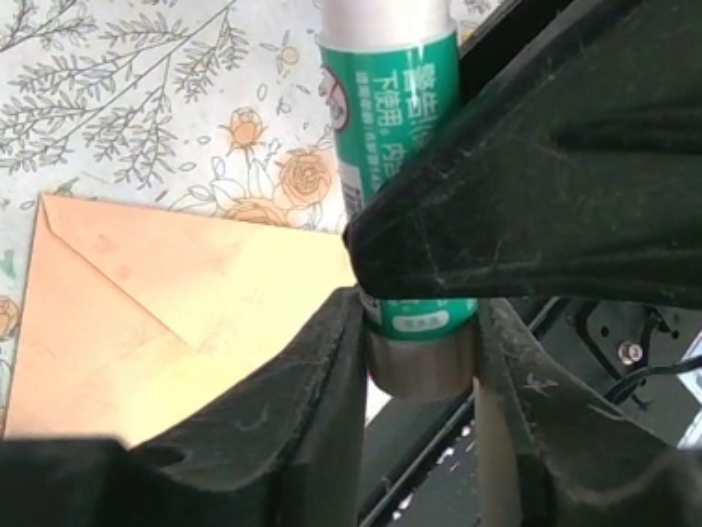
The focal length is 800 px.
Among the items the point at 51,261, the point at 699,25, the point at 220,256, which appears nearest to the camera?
the point at 699,25

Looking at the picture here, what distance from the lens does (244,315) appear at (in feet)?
1.282

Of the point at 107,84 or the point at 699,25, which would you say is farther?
the point at 107,84

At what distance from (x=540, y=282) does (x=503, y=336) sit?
0.034ft

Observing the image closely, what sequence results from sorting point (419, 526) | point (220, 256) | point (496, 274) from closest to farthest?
point (496, 274)
point (220, 256)
point (419, 526)

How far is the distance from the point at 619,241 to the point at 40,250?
0.304 m

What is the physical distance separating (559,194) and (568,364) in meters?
0.376

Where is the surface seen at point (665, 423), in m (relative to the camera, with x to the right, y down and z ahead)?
(0.194, 0.099, 0.483)

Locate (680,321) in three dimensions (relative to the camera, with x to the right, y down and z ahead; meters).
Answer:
(0.206, 0.036, 0.484)

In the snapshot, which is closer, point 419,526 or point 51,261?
point 51,261

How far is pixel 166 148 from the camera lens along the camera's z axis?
0.387m

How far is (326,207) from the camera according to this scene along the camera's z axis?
1.364 ft

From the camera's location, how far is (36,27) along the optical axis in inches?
14.51

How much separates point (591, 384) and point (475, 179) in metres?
0.391

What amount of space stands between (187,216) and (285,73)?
0.091 m

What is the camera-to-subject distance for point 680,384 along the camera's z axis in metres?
0.492

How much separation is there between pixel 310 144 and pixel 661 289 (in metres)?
0.320

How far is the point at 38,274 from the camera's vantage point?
36.0 cm

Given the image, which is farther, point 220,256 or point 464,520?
point 464,520

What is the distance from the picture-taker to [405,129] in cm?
11.0

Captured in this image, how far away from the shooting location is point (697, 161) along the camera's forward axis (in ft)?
0.334

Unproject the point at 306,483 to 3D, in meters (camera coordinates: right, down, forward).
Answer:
(-0.004, 0.018, 0.069)

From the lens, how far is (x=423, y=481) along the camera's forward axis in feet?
1.387
